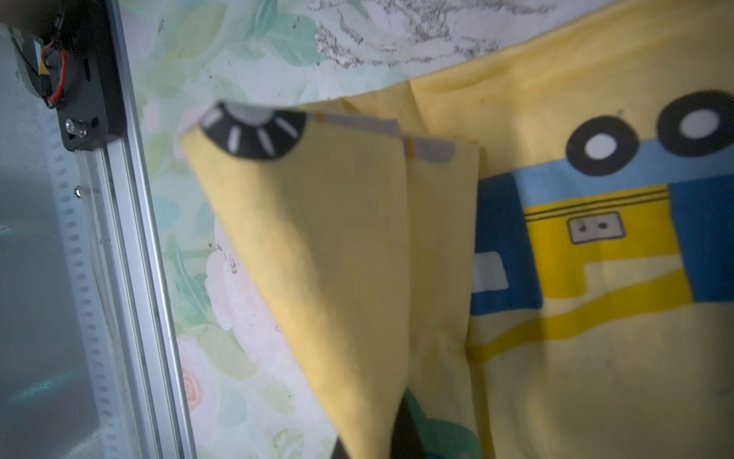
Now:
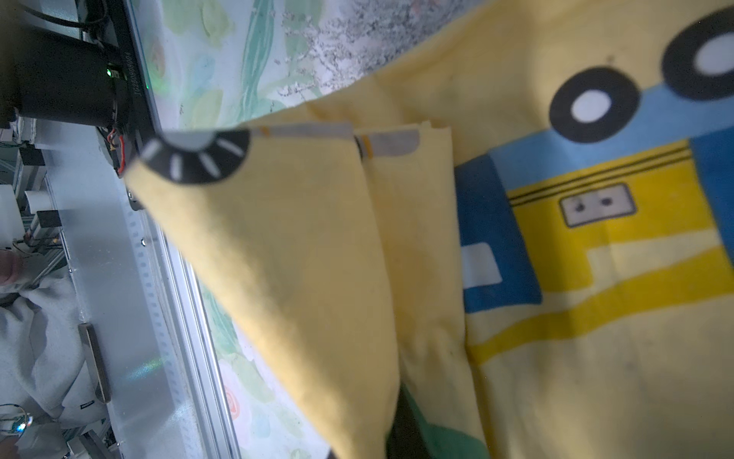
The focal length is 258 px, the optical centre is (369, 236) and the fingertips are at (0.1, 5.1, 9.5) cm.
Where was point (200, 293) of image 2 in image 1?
[160, 255]
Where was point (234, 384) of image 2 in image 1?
[199, 364]
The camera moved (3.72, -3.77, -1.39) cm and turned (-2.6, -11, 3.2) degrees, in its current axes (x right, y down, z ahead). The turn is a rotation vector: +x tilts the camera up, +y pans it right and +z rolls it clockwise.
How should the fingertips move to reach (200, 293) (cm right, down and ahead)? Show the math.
Match in image 1: (160, 255)
Lens distortion: small
With the camera's turn undone = (160, 255) rotated by (2.6, 11, -3.2) degrees = (233, 251)
Disparity in y = 251 − 293 = -42 px
Pixels from centre = 251 − 236 = 15 px
Depth = (focal length × move down − pixels from centre × move ahead) ÷ disparity = (258 × (-3.77) − 15 × (-1.39)) ÷ (-42) = (-972.66 − (-20.85)) ÷ (-42) = -951.81 ÷ (-42) = 22.7 cm
Right of the camera ≈ -15.0 cm
Down from the camera ≈ 4.7 cm
Offset = (right, down, depth) − fingertips = (-15.0, 4.7, 22.7) − (0.1, 5.1, 9.5) = (-15.1, -0.4, 13.2) cm
Between the fingers? no
